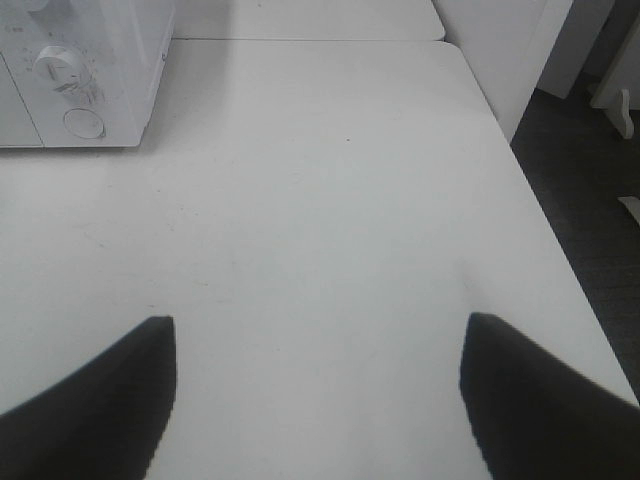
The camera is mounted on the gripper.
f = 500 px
Prompt: Which way should I jog the tool to line it up with the round button near (83, 122), left or right?
(A) right
(B) left
Response: (B)

Prompt: Give the along-axis distance from the fingertip plane to the round button near (83, 122).
(A) 0.388 meters
(B) 0.627 meters
Response: (A)

Prompt: How far to go forward till I'm level with the microwave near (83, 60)?
(A) 0.359 meters
(B) 0.180 meters
Response: (A)

Prompt: I'd like to know the vertical offset, gripper frame, from my fingers' line to the microwave.
(A) 0.046 meters up
(B) 0.046 meters down
Response: (A)

